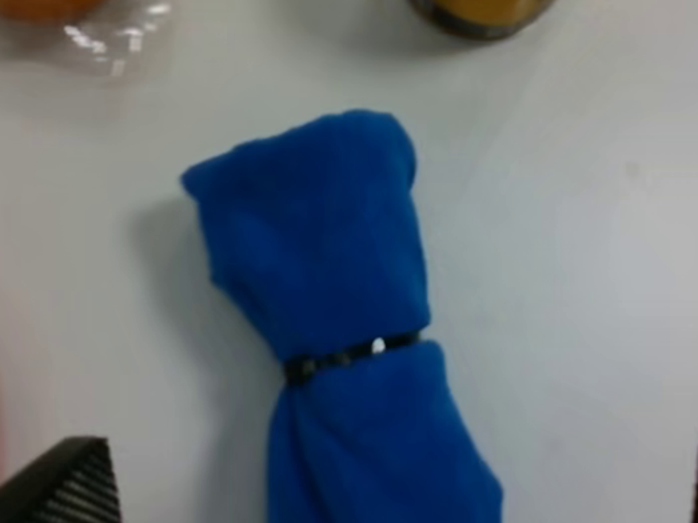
Does the gap between the lens and the point at [198, 299] exceed 500 mm?
no
Can you see the towel?
yes
